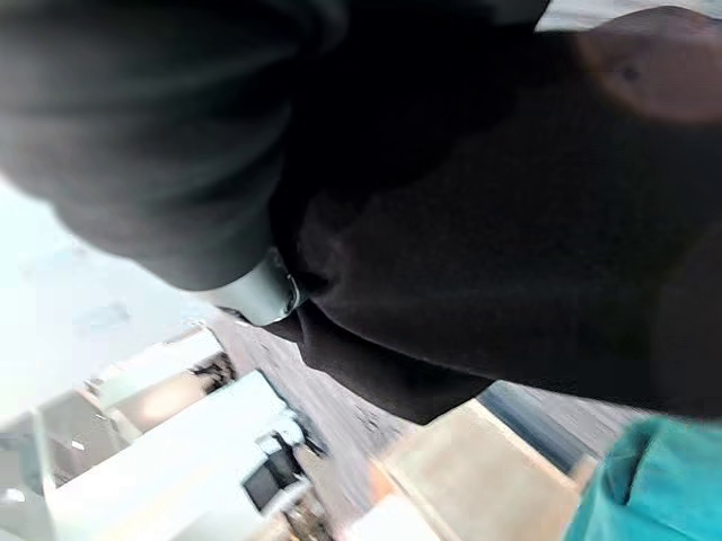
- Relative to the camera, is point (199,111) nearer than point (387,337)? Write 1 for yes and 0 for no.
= 1
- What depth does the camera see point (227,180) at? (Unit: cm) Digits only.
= 6.8
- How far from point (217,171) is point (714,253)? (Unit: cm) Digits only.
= 12.3
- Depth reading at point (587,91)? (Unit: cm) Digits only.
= 9.9
